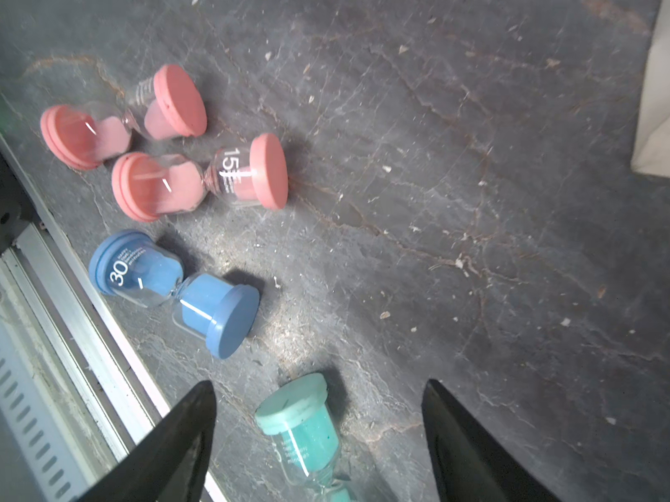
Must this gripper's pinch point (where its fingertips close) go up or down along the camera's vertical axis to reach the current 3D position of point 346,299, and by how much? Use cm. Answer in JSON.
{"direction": "up", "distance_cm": 1.9}

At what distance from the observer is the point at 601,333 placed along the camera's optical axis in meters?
0.165

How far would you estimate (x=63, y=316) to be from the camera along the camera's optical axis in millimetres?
217

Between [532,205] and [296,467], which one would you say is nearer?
[296,467]

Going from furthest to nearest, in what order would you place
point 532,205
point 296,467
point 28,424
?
point 28,424
point 532,205
point 296,467

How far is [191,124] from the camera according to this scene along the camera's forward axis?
18.3 centimetres

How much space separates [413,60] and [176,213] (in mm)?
196

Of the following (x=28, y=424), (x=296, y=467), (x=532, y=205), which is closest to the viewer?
(x=296, y=467)

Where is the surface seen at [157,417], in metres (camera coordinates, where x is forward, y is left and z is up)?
(0.202, 0.131, -0.114)

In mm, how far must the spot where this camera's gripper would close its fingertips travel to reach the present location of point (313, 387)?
67

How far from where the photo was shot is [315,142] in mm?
194

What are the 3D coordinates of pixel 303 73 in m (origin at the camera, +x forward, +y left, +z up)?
(0.197, 0.023, 0.118)

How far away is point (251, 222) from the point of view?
0.198 meters

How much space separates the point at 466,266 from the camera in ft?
0.580

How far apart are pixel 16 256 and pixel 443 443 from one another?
0.337 m

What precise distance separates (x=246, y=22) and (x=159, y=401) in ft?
0.889

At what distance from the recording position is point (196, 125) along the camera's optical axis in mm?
189

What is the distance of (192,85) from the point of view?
0.192 m

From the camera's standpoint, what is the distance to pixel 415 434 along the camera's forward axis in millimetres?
177

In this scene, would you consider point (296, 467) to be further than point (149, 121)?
No

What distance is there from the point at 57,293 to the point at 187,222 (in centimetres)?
12.8

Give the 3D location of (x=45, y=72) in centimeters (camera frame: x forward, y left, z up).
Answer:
(22.9, 25.4, 14.6)

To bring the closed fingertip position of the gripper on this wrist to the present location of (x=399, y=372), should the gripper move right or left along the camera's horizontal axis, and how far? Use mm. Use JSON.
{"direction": "right", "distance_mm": 44}

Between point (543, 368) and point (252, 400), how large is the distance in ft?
0.589

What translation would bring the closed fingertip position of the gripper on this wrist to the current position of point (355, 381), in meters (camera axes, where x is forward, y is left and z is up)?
(0.087, -0.017, -0.029)

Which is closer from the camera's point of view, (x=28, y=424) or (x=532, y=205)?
(x=532, y=205)

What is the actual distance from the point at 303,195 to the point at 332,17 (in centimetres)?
12.0
